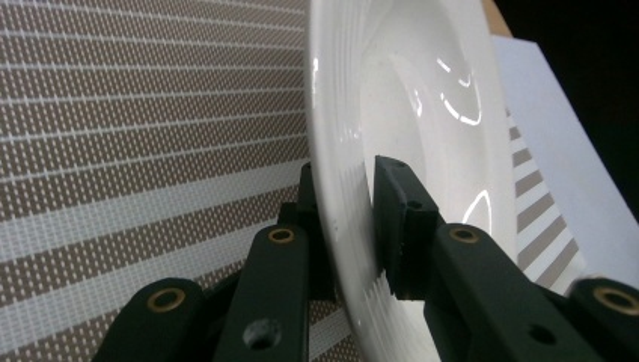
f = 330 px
farther of the point at (64, 67) and the plate at (421, 113) - the plate at (421, 113)
the point at (377, 258) distance from the point at (467, 192) - 13 cm
distance from camera to the point at (262, 214) - 13 cm
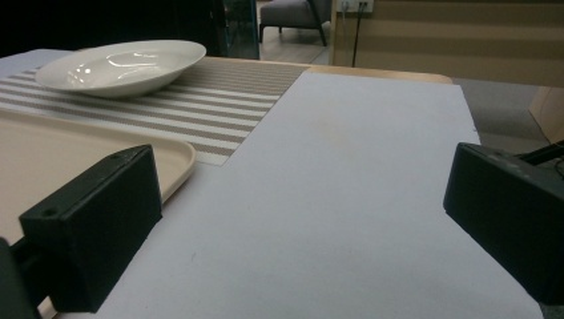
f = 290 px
farther of the point at (43, 251) and the pale blue tablecloth at (359, 200) - the pale blue tablecloth at (359, 200)
the point at (527, 302) distance from the pale blue tablecloth at (359, 200) - 10 cm
distance from camera to the point at (153, 133) - 30 cm
